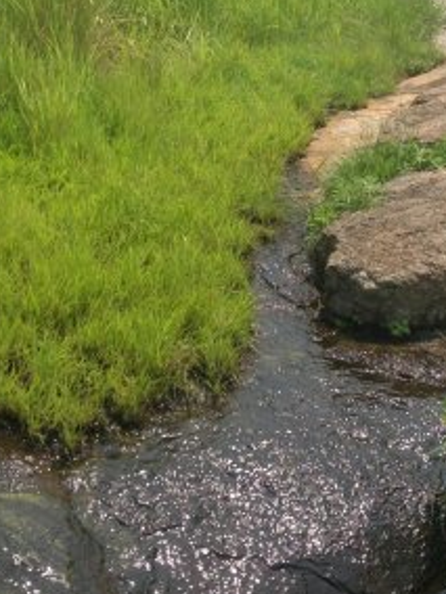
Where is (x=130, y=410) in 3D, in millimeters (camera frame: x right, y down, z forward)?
(-396, 491, 4628)

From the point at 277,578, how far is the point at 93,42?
5.03m

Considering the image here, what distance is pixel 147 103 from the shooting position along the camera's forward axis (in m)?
7.35

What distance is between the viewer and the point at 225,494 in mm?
4256

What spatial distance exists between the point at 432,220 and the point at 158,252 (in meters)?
1.50

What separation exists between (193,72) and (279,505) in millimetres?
4767

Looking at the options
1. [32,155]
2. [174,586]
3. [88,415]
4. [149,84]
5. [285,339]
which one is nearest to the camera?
[174,586]

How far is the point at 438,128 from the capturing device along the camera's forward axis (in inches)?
281

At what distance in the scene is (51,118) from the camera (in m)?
6.70

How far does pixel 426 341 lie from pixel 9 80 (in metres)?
3.30

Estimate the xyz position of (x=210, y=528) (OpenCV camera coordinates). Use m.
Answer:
(-0.05, 0.88, 4.08)

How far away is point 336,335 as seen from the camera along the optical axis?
547 centimetres

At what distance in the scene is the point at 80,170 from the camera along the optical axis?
640 cm

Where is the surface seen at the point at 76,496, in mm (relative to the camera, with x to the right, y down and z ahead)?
(-569, 776, 4185)

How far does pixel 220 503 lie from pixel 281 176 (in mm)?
3336

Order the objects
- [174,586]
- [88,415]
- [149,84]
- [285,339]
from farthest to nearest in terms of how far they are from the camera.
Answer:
[149,84], [285,339], [88,415], [174,586]

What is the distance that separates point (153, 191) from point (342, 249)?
4.04 feet

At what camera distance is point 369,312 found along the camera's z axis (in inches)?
216

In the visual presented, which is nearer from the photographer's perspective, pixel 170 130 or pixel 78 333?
pixel 78 333

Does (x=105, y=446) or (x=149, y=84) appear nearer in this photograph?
(x=105, y=446)

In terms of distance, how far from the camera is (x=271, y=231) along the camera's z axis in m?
6.46

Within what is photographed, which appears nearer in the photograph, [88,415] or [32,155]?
[88,415]

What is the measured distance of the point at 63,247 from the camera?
5486 millimetres
